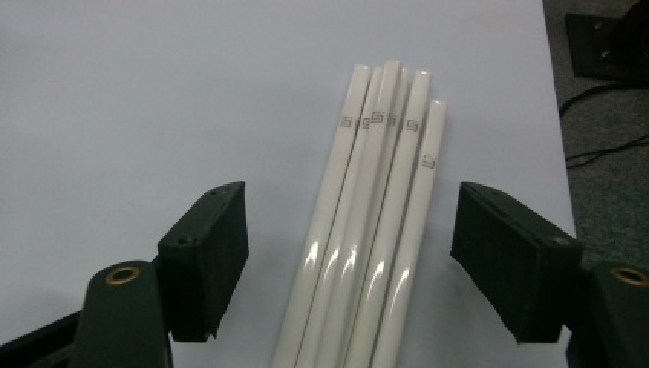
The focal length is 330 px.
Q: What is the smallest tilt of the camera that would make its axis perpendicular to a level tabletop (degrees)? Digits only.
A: 28
